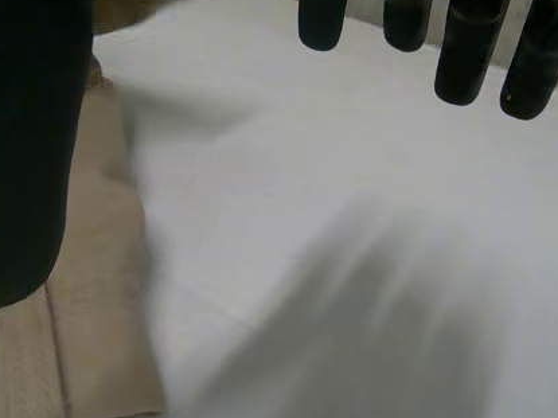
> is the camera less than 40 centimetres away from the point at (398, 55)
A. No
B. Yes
A
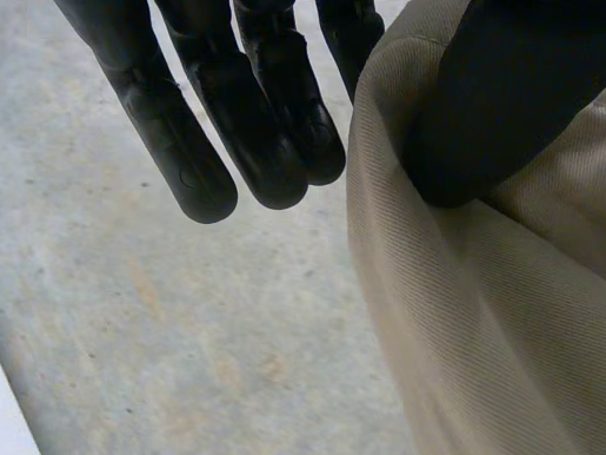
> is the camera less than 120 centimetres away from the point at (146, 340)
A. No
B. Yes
B
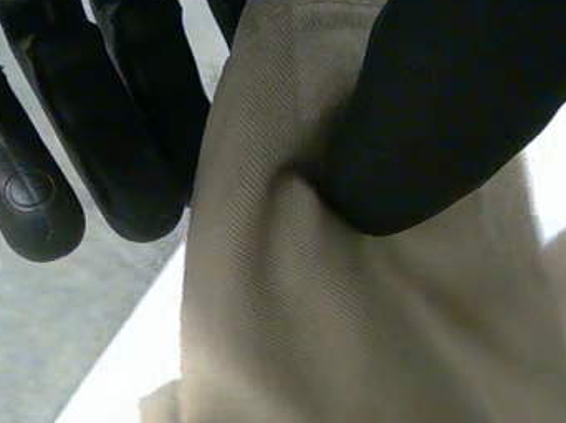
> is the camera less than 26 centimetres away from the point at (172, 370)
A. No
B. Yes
A
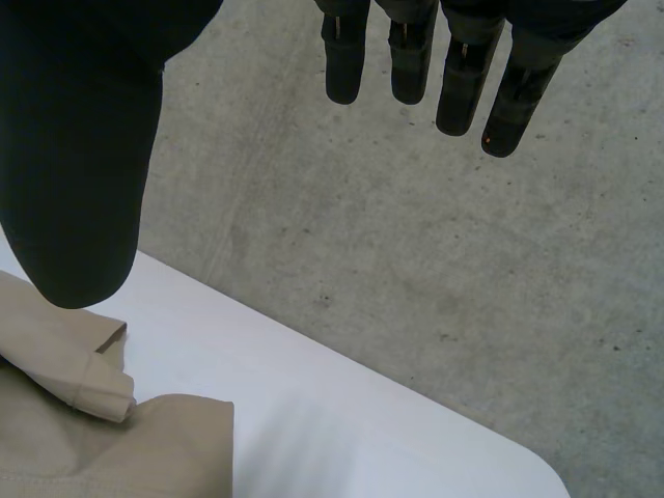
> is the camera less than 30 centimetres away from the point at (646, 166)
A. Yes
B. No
B
